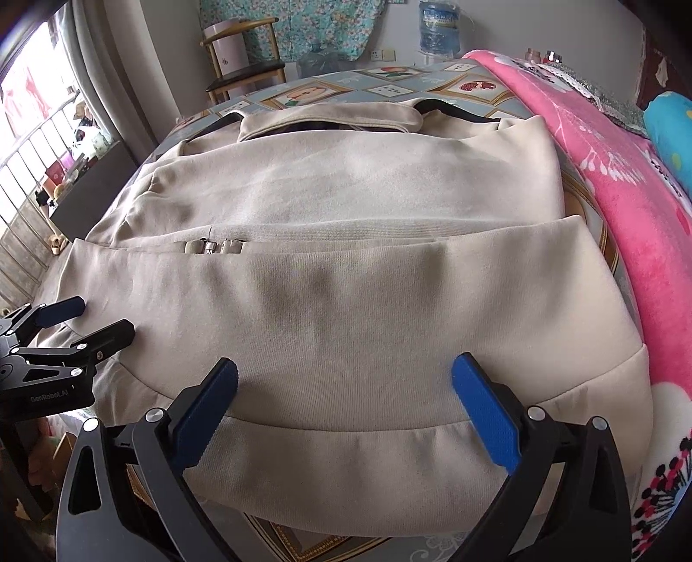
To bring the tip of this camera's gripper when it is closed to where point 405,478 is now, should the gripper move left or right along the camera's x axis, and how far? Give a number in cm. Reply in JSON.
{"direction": "right", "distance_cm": 2.4}

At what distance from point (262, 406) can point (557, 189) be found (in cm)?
22.6

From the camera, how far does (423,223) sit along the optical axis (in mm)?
133

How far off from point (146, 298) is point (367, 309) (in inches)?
5.82

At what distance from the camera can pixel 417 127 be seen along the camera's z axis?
0.22 meters

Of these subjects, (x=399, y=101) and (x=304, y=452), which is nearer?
(x=304, y=452)

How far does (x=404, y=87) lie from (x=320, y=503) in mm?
514

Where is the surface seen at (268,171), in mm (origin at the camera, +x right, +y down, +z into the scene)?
(-64, -99, 211)

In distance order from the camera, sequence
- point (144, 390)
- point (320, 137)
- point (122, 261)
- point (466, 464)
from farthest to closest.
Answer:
point (320, 137) → point (122, 261) → point (144, 390) → point (466, 464)

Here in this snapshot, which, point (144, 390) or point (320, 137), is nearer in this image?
point (144, 390)

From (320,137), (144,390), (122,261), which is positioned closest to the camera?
(144,390)

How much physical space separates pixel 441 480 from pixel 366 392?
0.05 m

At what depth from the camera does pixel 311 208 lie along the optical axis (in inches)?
6.87

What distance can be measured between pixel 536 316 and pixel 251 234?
0.531ft

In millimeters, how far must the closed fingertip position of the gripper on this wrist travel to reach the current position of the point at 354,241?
59

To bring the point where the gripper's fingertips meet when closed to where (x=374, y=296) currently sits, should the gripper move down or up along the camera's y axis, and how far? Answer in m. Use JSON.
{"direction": "up", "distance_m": 0.032}

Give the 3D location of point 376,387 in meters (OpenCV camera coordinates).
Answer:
(0.014, 0.043, 0.107)

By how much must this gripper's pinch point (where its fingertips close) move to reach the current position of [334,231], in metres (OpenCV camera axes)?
(-0.006, -0.066, 0.012)

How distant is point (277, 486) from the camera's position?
0.08 metres

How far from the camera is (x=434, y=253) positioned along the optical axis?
0.395 ft

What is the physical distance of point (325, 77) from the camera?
1.379 ft

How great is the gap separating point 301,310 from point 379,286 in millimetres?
38

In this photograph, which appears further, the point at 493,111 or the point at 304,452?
the point at 493,111

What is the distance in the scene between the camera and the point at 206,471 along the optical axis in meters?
0.09

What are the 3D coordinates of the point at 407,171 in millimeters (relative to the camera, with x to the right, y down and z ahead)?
(46, -82, 174)

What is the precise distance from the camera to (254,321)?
127 mm

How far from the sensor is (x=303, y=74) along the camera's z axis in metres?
1.29
